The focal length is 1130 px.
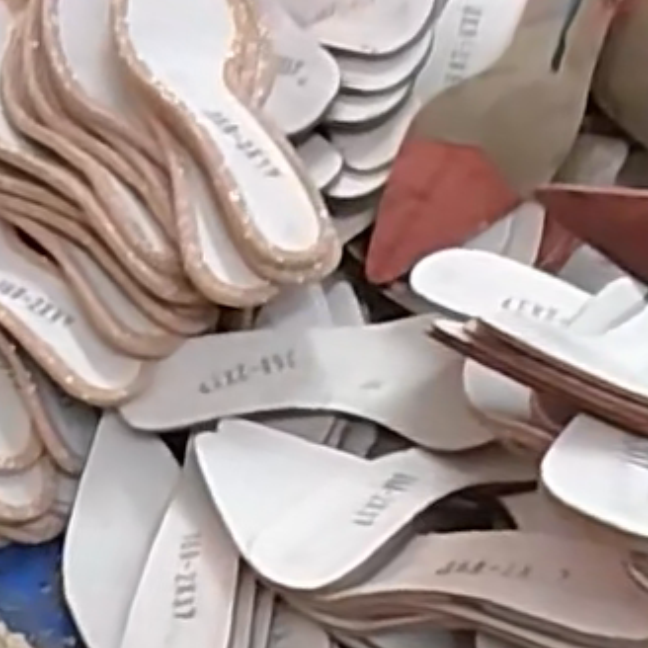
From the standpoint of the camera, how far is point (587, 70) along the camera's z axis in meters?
0.594

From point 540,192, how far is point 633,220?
0.056 m

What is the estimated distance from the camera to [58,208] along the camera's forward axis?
22.74 inches

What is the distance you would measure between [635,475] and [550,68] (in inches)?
11.45

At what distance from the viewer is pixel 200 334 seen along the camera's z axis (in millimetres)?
570

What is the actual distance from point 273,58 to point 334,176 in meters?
0.079

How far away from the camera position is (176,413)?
55.2 cm

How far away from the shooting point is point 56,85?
1.954 ft

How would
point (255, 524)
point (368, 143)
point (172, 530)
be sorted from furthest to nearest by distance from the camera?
1. point (368, 143)
2. point (172, 530)
3. point (255, 524)

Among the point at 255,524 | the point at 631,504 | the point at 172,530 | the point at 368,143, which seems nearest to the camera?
the point at 631,504

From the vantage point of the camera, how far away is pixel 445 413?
1.797ft

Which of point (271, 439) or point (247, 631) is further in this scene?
point (271, 439)

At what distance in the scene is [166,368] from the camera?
1.850 feet

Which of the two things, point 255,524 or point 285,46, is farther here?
point 285,46

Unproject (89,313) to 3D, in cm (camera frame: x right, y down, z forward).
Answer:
(-11.8, -0.5, 56.9)

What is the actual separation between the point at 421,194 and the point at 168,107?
13.5cm

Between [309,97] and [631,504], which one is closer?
[631,504]

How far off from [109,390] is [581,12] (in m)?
0.308

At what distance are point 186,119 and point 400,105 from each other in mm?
110

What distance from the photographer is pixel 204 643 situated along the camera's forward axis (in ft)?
1.550

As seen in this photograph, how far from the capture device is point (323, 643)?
478 millimetres

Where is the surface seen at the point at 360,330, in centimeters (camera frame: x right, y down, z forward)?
(1.8, 0.4, 57.5)

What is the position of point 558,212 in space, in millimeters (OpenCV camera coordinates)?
(118, -56, 587)
